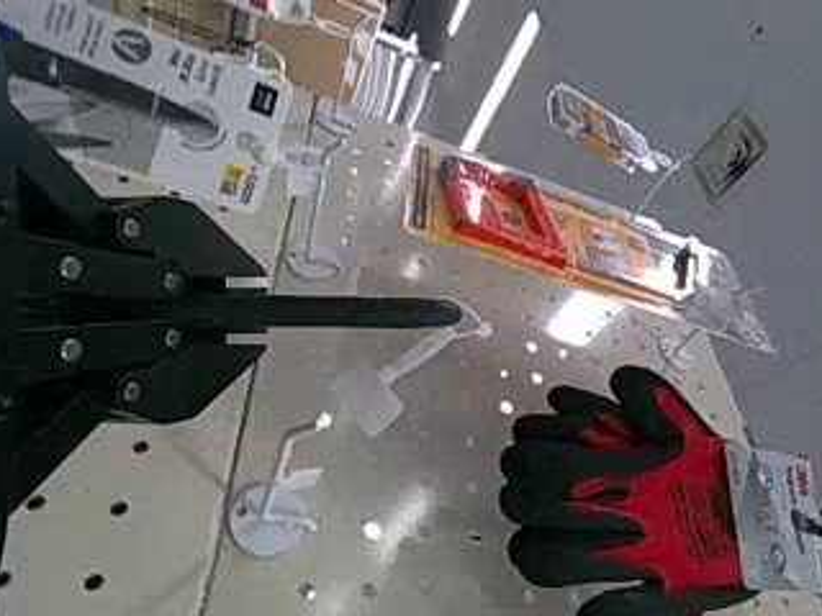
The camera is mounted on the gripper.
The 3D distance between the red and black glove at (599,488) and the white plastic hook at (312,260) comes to 23 cm.
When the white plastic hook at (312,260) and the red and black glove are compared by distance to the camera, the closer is the red and black glove.
